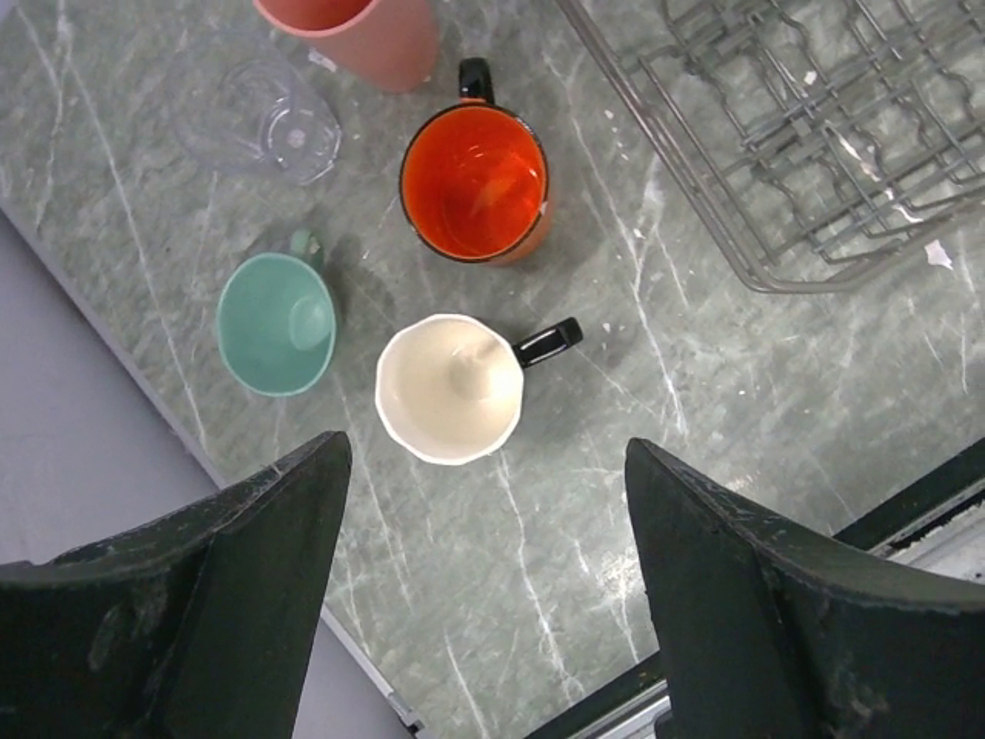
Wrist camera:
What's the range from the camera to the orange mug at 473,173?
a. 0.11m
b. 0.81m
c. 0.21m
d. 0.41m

d

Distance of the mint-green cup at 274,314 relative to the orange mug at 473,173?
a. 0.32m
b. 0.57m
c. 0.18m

c

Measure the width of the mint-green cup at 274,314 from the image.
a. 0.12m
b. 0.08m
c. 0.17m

b

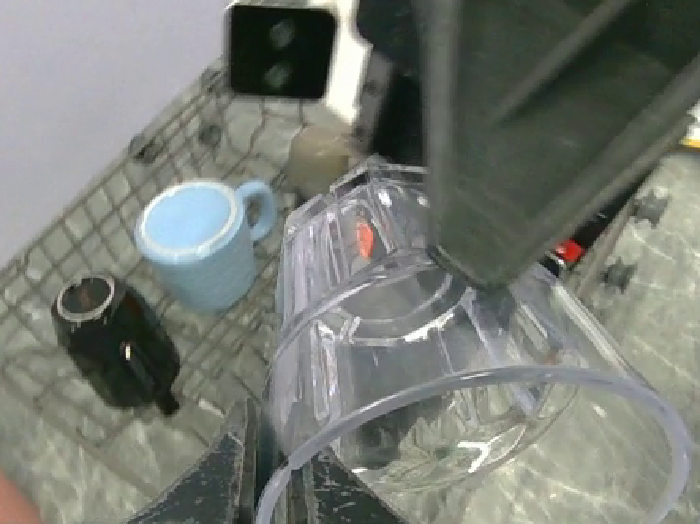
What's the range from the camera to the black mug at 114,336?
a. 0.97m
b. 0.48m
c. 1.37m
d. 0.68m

b

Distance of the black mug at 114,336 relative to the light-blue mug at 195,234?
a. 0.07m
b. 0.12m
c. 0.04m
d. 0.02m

b

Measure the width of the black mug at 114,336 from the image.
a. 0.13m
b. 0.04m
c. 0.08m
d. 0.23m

c

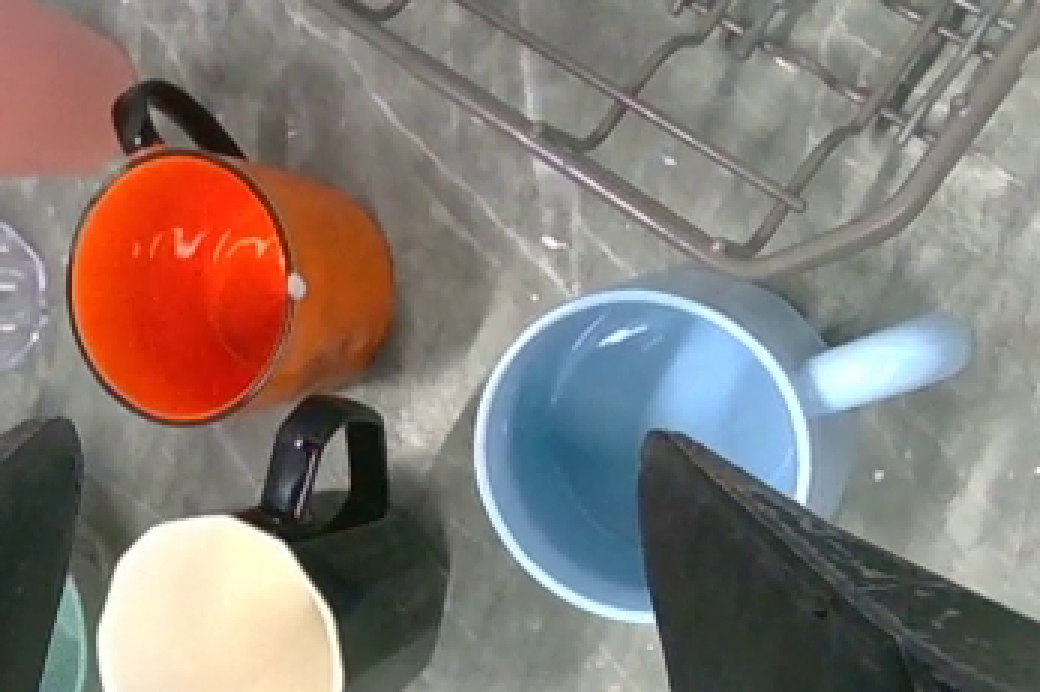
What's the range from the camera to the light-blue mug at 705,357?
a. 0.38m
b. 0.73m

a

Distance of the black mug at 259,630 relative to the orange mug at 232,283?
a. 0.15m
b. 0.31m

a

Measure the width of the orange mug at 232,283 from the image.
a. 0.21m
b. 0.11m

b

